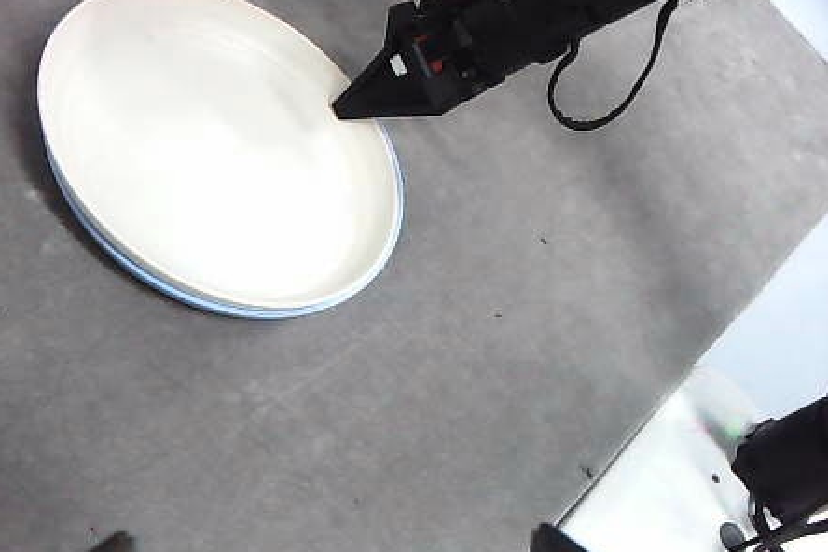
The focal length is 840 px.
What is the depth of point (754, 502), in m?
0.53
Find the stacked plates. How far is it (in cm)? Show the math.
Location: (215, 146)
Endpoints: (72, 9), (357, 294)
Size in the image = √((357 - 72)² + (294 - 9)²) = 403 px
Actual size ≈ 21.5 cm
Depth = focal length · actual size / size in the image = 840 · 21.5 / 403 = 44.8 cm
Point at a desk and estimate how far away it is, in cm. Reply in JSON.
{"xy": [194, 463], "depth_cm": 39.6}
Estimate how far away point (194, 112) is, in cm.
48.5
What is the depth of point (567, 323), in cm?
54.2
